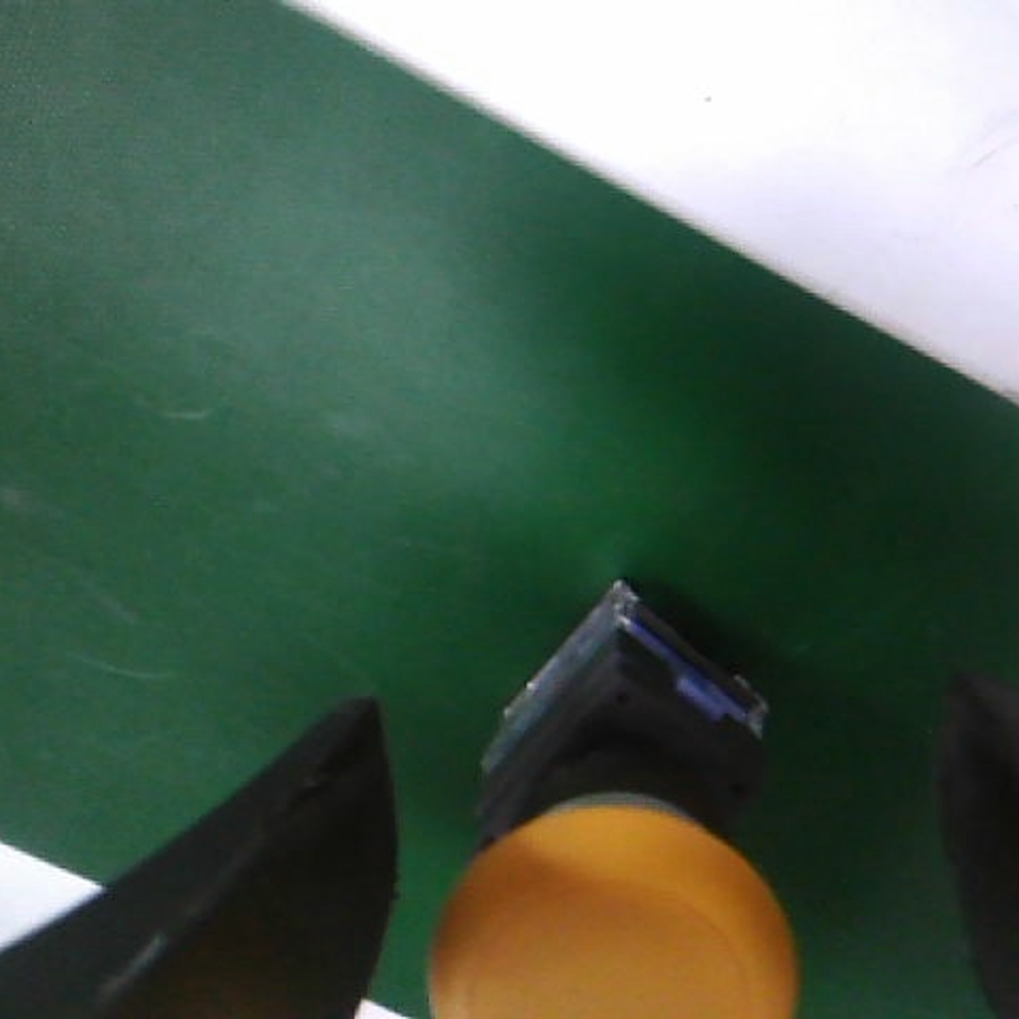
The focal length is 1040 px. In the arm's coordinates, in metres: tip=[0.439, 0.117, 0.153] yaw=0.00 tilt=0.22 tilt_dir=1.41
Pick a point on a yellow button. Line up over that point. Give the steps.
Yellow button: at (601, 911)
Where the gripper would land: (680, 771)
Gap right in the picture ≈ -0.008 m
Gap up in the picture ≈ -0.007 m
Picture right, in the arm's axes = (cos(yaw), sin(yaw)) = (cos(0.00), sin(0.00)) = (1.000, 0.000)
Picture up, in the arm's axes = (-sin(yaw), cos(yaw)) = (0.000, 1.000)
Move = gap right · picture right + gap up · picture up = -0.008 · (1.000, 0.000) + (-0.007) · (0.000, 1.000) = (-0.008, -0.007) m
New position = tip + move = (0.439, 0.117) + (-0.008, -0.007) = (0.431, 0.110) m
Distance to move = √((-0.008)² + (-0.007)²) = 0.011 m
Lined up already (within 0.02 m)? 0.011 < 0.02, so yes
